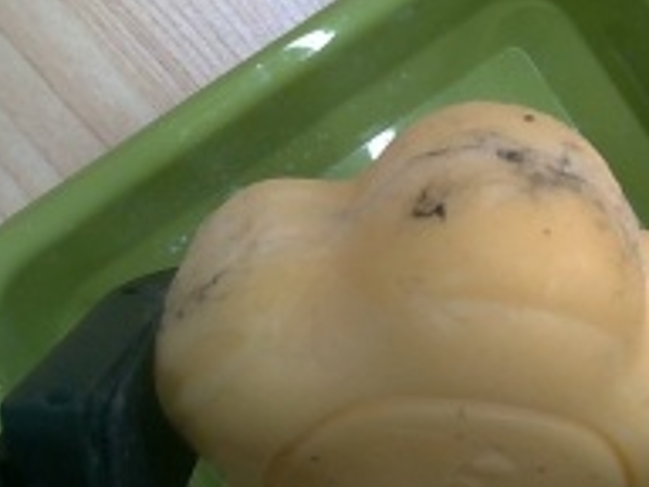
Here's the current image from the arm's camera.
Query: Which is farther out, the yellow soap @ (x=458, y=346) or the green soap dish @ (x=633, y=76)?
Result: the green soap dish
Query: Which is farther out, the spot at (x=579, y=370) or the spot at (x=5, y=140)?
Result: the spot at (x=5, y=140)
Query: Which is farther out, the spot at (x=96, y=5) or the spot at (x=69, y=255)?
Result: the spot at (x=96, y=5)
Query: Which is farther out, the spot at (x=322, y=194) or the spot at (x=79, y=251)?
Result: the spot at (x=79, y=251)
Query: is the spot at (x=464, y=478) further away than 4.7 inches from cam
Result: No.
Query: I'd like to know the distance between the yellow soap @ (x=458, y=346) and the green soap dish @ (x=633, y=76). Round it.
Result: About 4 inches apart.
Query: Can you estimate how far the spot at (x=464, y=478) is from the spot at (x=96, y=5)? Round it.
Result: It comes to 5 inches.
